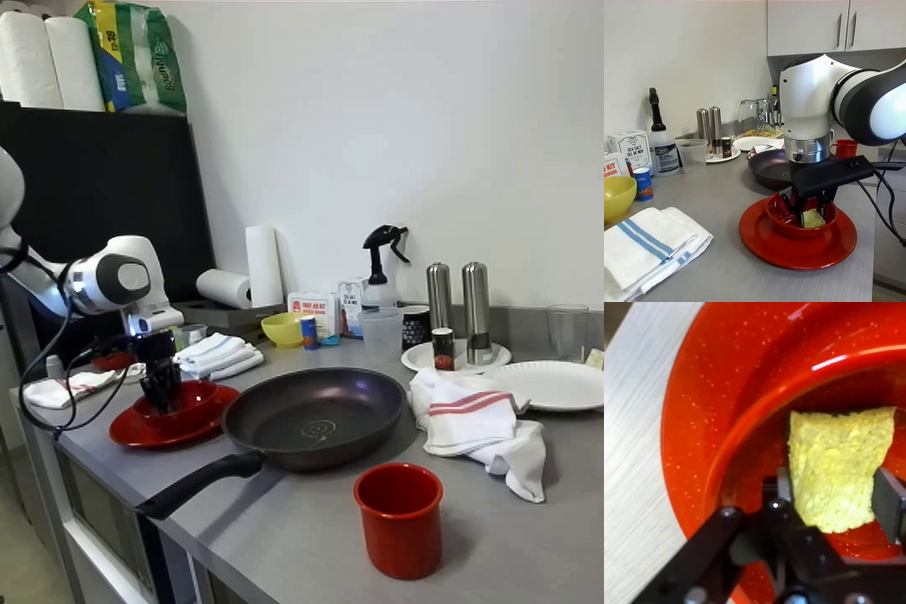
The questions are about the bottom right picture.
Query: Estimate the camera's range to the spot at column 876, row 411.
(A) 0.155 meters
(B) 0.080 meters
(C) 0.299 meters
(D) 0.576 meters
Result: A
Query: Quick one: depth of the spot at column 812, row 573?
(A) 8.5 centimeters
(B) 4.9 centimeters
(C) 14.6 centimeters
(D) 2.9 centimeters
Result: A
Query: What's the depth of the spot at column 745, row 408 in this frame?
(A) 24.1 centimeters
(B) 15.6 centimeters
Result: B
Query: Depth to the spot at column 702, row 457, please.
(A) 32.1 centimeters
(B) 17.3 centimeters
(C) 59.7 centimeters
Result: B
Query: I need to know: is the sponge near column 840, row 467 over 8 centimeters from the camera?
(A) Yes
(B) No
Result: A
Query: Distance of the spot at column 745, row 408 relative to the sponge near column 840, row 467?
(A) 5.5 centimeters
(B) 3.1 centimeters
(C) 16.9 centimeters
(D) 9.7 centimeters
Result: A
